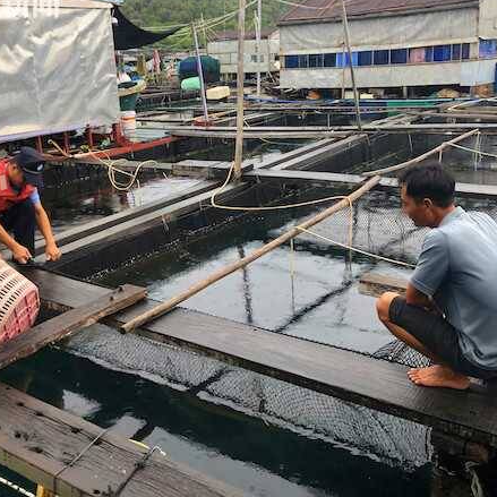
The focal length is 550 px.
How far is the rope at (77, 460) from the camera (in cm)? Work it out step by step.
Opposite edges: (101, 428), (53, 492)
True size: about 40.1 cm
Size in the image = sqrt((101 - 53)^2 + (492 - 428)^2) = 80 px
Depth = focal length * true size / size in the image = 550 * 40.1 / 80 = 275.7 cm
